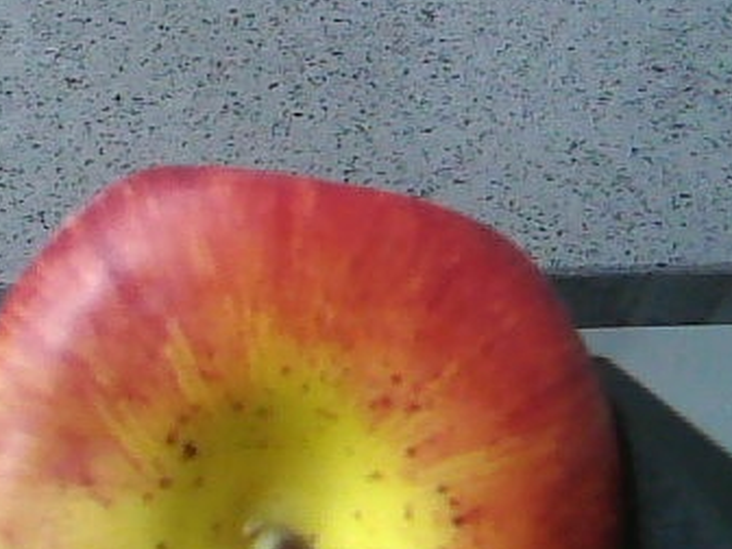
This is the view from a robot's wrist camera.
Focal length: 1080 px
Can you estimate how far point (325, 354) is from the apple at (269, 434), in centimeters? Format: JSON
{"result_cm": 0.8}

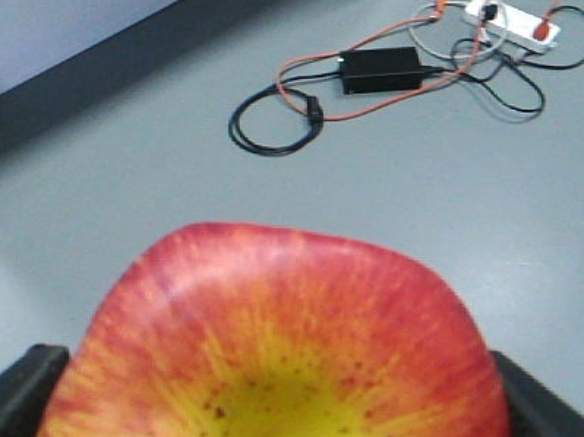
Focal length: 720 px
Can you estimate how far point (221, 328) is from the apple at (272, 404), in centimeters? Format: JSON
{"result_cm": 1.2}

